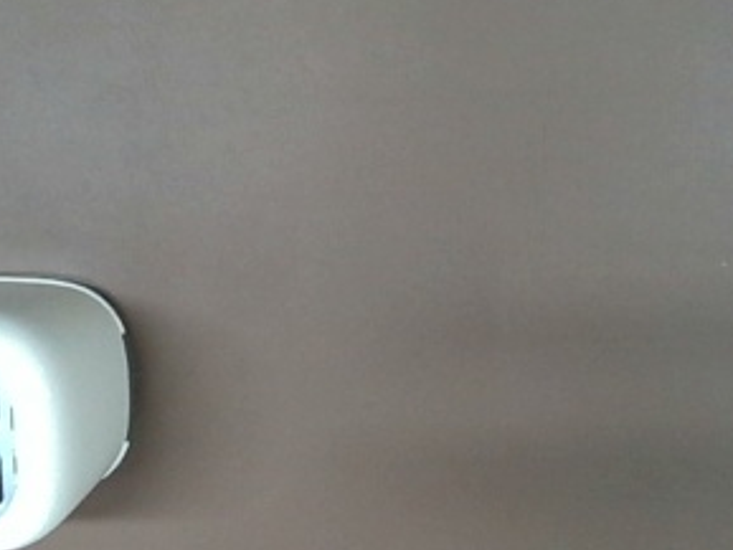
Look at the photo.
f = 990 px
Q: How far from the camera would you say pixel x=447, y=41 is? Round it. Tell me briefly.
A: 0.62 meters.
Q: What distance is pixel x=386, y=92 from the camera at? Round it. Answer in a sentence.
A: Its depth is about 0.62 meters.
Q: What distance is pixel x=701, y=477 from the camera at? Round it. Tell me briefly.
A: Maybe 0.64 meters.
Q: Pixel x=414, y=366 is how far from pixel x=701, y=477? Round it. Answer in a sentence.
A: That's roughly 0.20 meters.
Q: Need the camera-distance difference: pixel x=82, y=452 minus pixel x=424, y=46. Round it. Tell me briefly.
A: Estimated -0.12 meters.
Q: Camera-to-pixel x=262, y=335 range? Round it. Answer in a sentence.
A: I'd say 0.62 meters.
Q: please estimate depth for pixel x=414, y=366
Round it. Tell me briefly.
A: Maybe 0.63 meters.
